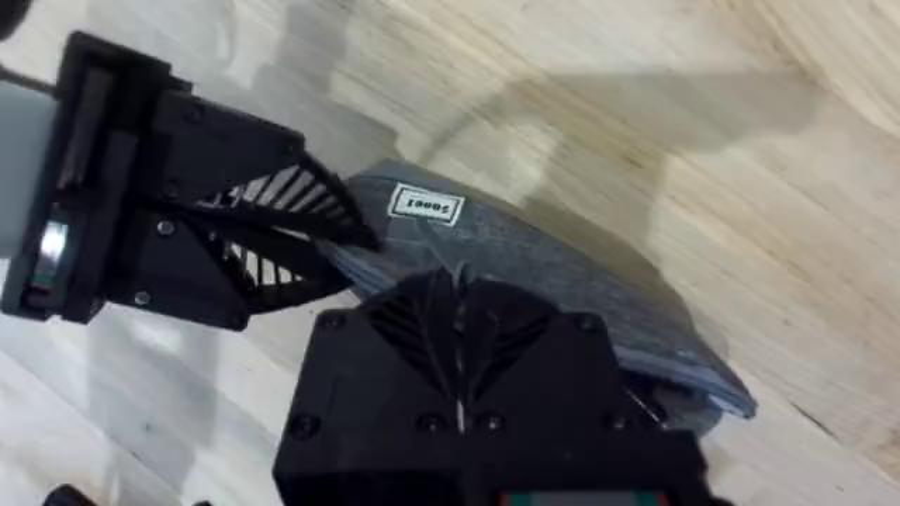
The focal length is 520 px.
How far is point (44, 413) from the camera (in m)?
0.390
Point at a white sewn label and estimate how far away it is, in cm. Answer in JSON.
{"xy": [416, 203], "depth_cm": 26.1}
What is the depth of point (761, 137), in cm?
26.7
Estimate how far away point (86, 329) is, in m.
0.369
